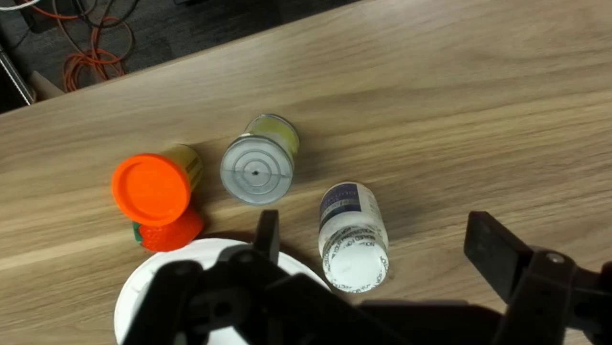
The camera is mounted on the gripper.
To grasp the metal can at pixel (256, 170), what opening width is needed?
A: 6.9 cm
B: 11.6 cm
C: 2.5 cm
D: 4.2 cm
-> D
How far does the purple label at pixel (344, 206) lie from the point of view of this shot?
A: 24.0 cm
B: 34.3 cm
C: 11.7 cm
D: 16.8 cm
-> A
